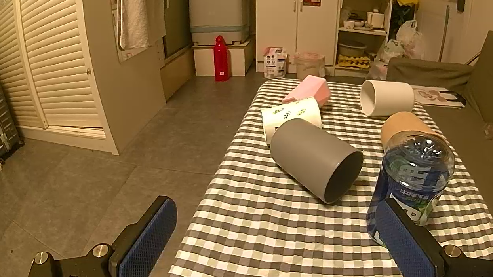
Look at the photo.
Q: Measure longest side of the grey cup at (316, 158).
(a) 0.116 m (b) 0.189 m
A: a
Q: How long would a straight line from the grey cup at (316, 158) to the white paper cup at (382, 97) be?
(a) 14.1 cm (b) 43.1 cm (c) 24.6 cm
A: c
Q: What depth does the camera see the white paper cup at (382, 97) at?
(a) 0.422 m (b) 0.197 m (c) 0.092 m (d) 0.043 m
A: a
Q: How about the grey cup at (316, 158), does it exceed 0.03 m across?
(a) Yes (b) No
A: a
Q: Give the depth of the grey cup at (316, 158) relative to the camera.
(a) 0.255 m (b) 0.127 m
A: a
